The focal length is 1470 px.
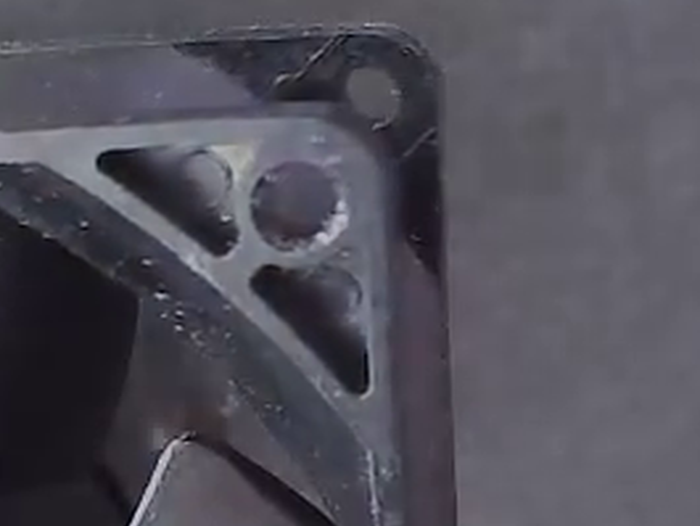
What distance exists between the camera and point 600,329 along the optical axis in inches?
12.28

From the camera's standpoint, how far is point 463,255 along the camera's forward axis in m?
0.321

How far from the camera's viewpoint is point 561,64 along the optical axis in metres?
0.315

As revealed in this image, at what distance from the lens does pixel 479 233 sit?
0.319 m

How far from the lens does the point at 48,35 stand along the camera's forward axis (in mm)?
356

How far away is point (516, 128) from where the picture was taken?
31.8 cm

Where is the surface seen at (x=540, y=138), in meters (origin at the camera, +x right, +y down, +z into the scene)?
(0.041, -0.027, 0.316)

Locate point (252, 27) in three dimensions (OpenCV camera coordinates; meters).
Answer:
(-0.023, -0.056, 0.338)

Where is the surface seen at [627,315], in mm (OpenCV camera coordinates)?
(59, 11, 310)

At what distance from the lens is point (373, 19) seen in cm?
32.9

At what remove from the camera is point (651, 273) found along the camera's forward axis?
0.308 meters

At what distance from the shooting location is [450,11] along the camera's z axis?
1.059 feet
